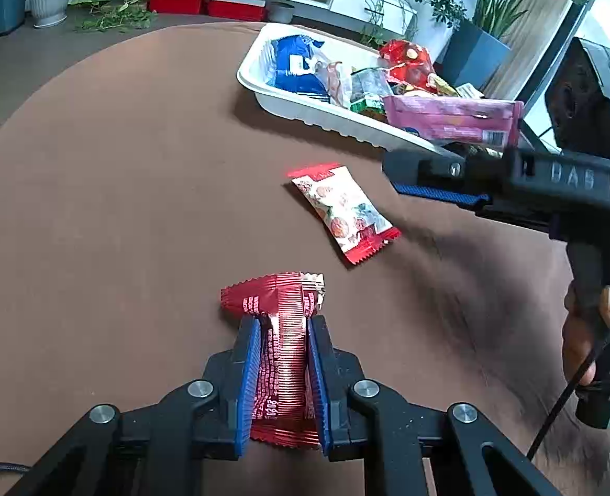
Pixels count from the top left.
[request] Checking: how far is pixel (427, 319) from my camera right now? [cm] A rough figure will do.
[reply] about 21 cm
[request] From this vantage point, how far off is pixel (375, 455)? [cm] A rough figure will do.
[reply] about 6 cm
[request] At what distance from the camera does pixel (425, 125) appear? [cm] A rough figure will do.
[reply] about 27 cm
